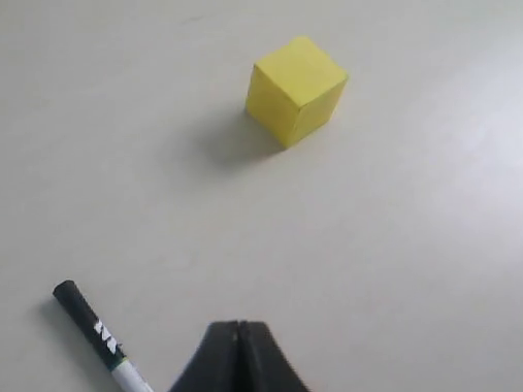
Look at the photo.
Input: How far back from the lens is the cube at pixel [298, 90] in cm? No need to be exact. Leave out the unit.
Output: 44
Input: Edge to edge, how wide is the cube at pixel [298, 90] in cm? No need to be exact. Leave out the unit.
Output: 9
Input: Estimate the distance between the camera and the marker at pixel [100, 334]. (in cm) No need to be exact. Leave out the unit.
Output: 37
